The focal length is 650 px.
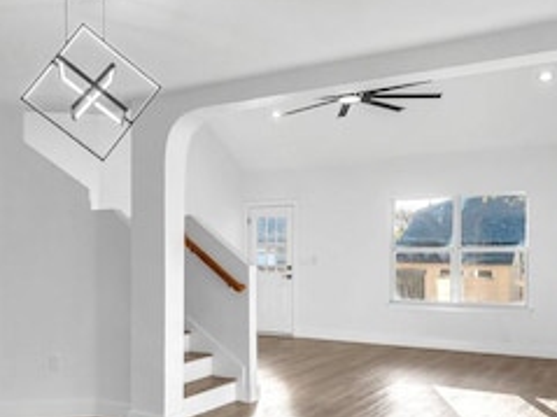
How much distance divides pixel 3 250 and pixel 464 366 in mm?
4960

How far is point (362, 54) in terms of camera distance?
3.85 meters

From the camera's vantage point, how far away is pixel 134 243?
4.70 meters

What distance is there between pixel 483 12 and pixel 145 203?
2529 millimetres

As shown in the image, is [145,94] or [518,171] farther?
[518,171]

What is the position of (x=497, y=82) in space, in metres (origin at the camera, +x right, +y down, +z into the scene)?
(2.23, -1.28, 7.09)

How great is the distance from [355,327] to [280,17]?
21.2 ft

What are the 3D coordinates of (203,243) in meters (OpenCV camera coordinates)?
(-0.70, 0.33, 5.91)

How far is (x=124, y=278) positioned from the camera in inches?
191

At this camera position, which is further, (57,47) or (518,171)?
(518,171)

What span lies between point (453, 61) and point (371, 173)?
551 centimetres

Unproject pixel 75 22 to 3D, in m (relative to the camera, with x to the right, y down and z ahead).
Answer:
(-1.01, -0.91, 3.21)

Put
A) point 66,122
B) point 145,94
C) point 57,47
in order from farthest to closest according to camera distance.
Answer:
point 66,122
point 145,94
point 57,47

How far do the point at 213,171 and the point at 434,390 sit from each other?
4.80m

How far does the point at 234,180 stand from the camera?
9964 millimetres

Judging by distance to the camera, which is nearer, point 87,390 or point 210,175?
point 87,390

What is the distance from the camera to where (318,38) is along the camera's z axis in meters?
3.56

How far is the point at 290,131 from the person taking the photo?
8.81 metres

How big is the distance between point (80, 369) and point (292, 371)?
2.64 metres

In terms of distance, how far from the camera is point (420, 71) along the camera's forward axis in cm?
376

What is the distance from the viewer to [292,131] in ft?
28.8

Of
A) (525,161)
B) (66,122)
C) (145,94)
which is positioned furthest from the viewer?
(525,161)

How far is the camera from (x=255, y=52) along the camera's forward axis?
12.4ft
